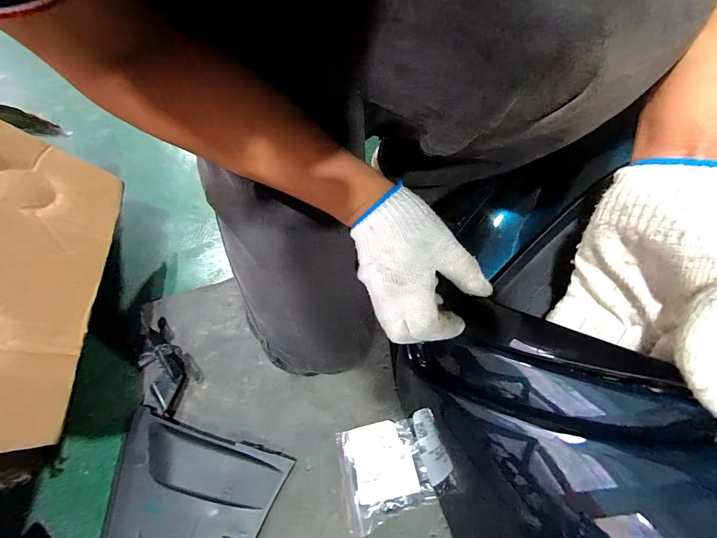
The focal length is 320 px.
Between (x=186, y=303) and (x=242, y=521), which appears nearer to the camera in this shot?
(x=242, y=521)

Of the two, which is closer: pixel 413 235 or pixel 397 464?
pixel 413 235

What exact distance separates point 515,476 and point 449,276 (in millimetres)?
216

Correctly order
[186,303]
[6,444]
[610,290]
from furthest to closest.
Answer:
[186,303] > [6,444] > [610,290]

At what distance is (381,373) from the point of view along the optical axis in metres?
0.453

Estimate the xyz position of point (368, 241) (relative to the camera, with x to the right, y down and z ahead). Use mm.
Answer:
(9, -25, 287)

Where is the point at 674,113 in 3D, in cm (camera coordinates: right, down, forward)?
(18.5, -9.1, 18.6)

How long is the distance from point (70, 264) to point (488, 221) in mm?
540

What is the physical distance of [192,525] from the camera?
358mm

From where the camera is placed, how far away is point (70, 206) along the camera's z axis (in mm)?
459

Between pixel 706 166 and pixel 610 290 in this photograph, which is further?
pixel 610 290

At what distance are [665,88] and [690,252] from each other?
0.103 meters

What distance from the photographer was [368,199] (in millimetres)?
278

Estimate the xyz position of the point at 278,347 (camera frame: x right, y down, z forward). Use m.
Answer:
(-0.099, 0.097, 0.393)

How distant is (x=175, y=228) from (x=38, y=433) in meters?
0.402

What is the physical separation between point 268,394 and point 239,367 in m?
0.064

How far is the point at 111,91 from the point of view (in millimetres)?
242

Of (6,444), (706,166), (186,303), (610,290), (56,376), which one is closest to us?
(706,166)

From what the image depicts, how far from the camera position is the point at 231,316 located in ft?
1.714

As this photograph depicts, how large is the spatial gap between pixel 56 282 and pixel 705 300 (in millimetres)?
609

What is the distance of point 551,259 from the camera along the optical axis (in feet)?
1.008

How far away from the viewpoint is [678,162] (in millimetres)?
183

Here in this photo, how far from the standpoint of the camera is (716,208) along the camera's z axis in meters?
0.164
